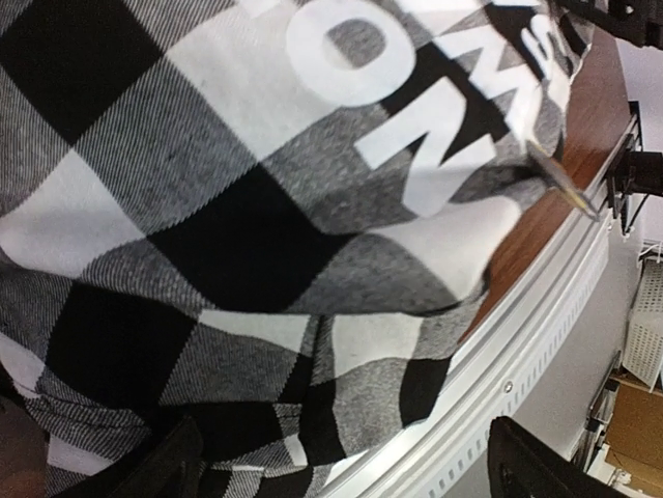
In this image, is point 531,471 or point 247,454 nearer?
point 531,471

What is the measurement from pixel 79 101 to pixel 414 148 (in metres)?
0.092

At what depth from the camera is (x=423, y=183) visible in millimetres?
100

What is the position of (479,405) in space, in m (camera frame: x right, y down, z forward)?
(0.102, 0.106, 0.228)

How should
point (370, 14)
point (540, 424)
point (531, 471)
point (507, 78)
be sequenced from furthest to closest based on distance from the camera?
1. point (540, 424)
2. point (507, 78)
3. point (370, 14)
4. point (531, 471)

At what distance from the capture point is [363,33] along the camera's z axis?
8.4 centimetres

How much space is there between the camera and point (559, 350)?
0.312 meters

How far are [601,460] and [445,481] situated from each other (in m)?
0.823

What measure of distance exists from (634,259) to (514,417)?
50.5 cm

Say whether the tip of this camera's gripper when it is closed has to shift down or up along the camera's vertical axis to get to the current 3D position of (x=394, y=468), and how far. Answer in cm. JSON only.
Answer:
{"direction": "down", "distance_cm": 7.5}

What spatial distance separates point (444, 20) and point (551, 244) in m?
0.227

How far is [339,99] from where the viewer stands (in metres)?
0.085

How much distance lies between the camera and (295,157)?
0.289 ft

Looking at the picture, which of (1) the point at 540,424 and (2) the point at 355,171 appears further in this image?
(1) the point at 540,424

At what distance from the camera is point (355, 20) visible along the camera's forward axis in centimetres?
8.3

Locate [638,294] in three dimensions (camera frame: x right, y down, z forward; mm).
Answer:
(653, 75, 570)

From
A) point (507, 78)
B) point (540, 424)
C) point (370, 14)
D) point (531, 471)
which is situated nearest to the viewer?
point (531, 471)

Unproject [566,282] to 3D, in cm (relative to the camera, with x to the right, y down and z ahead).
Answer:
(21.8, 2.2, 28.9)

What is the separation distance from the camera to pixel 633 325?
548 millimetres

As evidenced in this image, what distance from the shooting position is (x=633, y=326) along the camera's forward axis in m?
0.550

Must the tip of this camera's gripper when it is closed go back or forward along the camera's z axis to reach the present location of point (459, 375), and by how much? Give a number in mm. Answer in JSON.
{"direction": "forward", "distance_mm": 113}

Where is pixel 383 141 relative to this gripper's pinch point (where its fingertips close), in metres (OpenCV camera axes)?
(0.011, -0.086, 0.000)

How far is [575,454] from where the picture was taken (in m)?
0.551

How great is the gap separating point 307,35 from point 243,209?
0.049 metres

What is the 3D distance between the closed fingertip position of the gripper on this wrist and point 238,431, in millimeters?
34

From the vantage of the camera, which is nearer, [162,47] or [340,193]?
[162,47]
